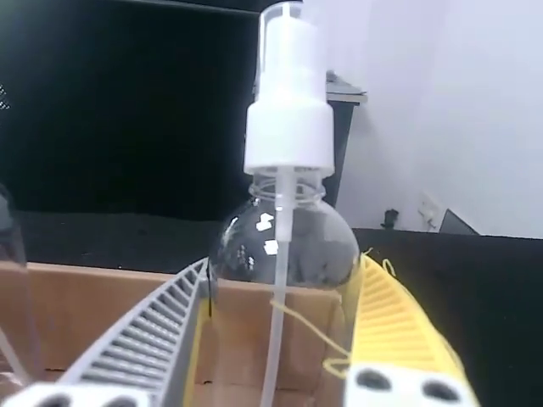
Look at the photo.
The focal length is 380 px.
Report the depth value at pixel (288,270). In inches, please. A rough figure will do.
4 inches.

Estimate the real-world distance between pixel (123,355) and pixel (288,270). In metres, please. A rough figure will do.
0.04 metres.

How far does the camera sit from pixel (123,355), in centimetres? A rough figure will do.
8 centimetres.

